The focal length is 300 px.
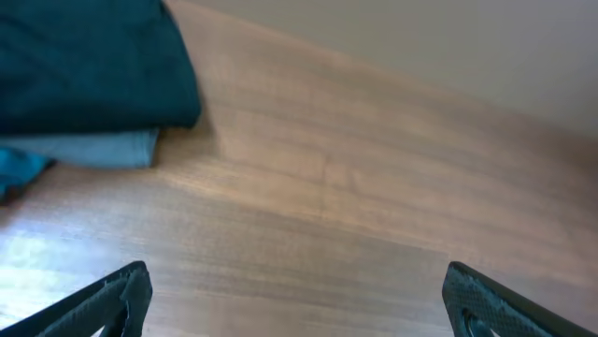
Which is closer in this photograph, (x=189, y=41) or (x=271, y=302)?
(x=271, y=302)

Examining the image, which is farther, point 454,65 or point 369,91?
point 454,65

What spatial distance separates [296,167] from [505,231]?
11.15 inches

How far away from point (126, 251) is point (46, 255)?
0.052m

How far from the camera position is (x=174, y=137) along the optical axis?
325mm

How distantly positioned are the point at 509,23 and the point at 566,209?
0.310 m

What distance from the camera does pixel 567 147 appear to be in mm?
601

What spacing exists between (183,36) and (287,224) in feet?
1.094

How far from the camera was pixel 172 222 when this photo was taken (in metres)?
0.265

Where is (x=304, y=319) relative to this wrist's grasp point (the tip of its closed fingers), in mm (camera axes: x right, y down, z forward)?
(5, 89, 152)

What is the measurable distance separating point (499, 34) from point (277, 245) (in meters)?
0.520

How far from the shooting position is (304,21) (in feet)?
1.706

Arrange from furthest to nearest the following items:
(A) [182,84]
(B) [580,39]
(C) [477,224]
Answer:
(B) [580,39]
(C) [477,224]
(A) [182,84]

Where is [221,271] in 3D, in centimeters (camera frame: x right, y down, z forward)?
(-6.5, 8.5, 25.2)

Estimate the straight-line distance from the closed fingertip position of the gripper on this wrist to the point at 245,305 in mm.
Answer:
168

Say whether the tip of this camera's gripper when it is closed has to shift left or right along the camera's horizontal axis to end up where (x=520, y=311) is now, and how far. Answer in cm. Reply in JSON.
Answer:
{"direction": "right", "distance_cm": 4.8}

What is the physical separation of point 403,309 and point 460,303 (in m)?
0.218

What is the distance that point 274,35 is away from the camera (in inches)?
20.99

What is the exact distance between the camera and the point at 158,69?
0.894ft

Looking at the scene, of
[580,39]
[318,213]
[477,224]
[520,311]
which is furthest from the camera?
[580,39]

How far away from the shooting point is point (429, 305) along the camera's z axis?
289mm

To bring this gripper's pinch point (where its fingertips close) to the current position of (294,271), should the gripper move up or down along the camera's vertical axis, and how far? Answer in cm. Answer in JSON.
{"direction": "down", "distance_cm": 5.8}

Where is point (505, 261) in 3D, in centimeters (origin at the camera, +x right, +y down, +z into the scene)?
(24.2, 10.9, 35.4)

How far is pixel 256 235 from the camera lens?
0.926ft

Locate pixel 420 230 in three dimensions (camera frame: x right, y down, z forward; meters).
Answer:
(0.139, 0.070, 0.346)

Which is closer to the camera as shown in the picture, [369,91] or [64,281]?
[64,281]

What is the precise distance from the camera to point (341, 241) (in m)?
0.305
